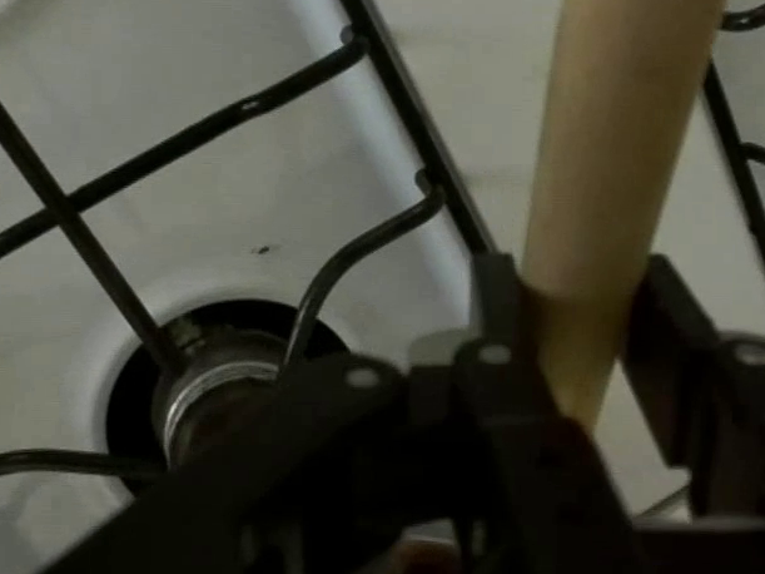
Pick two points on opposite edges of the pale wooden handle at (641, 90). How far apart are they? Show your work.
Physical size ≈ 2.0 cm
Edge pixels: (550, 73), (695, 101)
Size in the image = √((695 − 550)² + (101 − 73)²) = 148 px
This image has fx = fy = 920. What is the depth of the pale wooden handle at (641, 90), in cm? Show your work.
Depth = focal length × physical size ÷ size in the image = 920 × 2.0 ÷ 148 = 12.4 cm
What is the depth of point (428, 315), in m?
0.359
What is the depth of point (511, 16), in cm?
31.9
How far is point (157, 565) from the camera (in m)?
0.087
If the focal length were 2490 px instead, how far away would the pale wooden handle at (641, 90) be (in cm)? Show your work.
Depth = focal length × physical size ÷ size in the image = 2490 × 2.0 ÷ 148 = 33.6 cm
